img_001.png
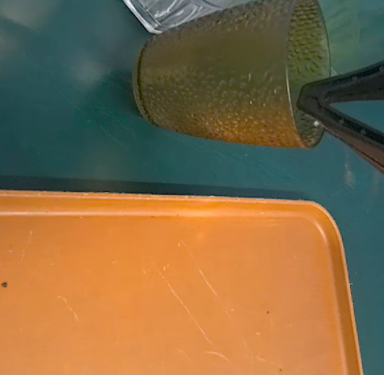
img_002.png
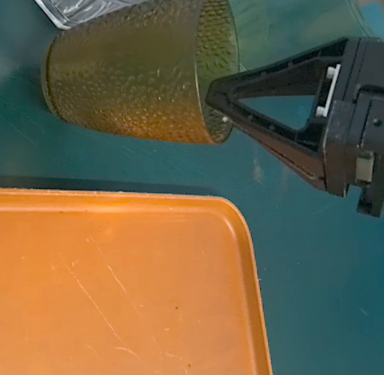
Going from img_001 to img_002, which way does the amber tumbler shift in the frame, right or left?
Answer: left
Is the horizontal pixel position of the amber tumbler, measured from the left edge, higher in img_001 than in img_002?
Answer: yes
